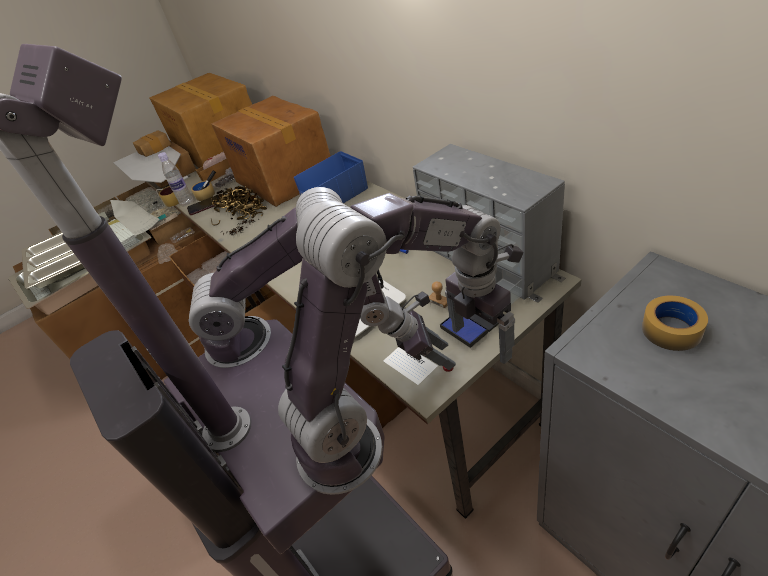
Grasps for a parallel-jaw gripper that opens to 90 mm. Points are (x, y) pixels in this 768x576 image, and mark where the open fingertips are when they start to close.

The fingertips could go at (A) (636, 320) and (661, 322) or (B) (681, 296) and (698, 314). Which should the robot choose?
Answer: A

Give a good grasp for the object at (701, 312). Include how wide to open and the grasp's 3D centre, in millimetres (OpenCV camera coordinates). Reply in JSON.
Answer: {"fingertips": [[633, 318], [665, 322]], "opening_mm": 59, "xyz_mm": [560, 68, 1049]}

